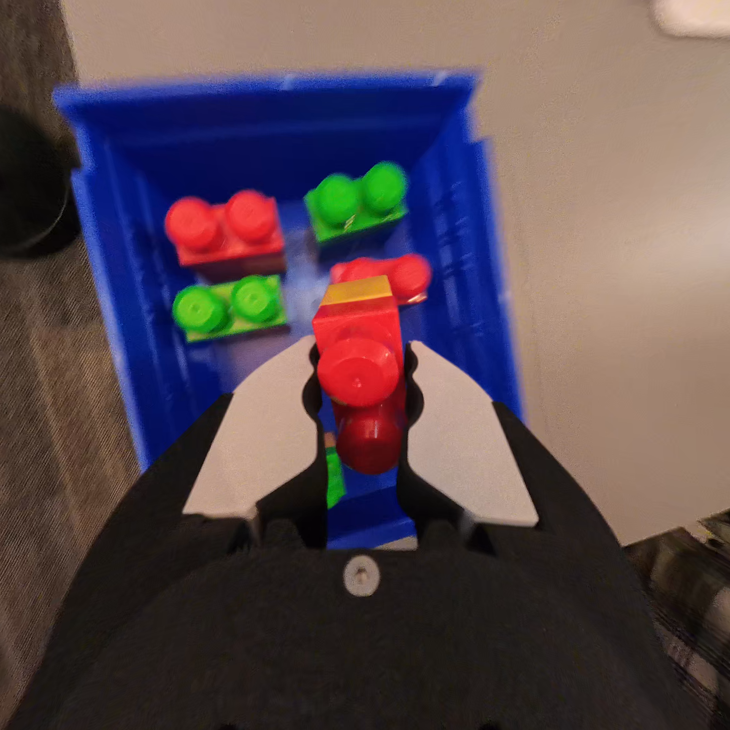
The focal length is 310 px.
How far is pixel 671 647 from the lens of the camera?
358 millimetres

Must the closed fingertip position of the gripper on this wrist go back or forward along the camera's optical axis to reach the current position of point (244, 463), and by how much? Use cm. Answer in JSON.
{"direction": "back", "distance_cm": 7.2}

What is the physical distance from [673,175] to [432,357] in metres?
0.415

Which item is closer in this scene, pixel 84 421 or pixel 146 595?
pixel 146 595

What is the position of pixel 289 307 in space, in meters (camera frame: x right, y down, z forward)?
(-0.064, -0.049, 0.259)

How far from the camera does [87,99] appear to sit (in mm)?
140

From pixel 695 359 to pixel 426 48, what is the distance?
42.3 cm

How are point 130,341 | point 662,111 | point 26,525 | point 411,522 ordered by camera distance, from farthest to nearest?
point 26,525 → point 662,111 → point 411,522 → point 130,341

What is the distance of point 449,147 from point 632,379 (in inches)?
12.15

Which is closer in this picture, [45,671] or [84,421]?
[45,671]

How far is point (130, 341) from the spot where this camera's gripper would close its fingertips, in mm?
119

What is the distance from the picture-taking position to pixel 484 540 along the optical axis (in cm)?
6.1

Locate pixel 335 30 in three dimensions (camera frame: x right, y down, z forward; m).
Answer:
(-0.024, -0.277, 0.254)

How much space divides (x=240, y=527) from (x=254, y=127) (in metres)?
0.208

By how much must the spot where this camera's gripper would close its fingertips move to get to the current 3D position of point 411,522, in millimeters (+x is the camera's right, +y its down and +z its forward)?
(36, 131, 92)

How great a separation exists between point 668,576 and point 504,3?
687 mm

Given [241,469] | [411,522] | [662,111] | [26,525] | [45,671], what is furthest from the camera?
[26,525]

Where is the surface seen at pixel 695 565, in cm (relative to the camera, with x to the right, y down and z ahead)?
(43.8, 26.5, 40.6)

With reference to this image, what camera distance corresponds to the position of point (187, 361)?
8.11 inches

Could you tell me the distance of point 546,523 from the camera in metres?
0.062

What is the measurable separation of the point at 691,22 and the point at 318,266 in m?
0.455

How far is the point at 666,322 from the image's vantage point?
33.3 centimetres

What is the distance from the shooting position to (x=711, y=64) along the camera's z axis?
322 mm

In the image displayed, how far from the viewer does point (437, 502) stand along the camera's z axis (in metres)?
0.067

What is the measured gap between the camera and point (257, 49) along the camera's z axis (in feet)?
0.802

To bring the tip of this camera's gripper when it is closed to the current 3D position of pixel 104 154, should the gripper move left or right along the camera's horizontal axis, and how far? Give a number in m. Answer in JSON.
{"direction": "left", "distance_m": 0.135}
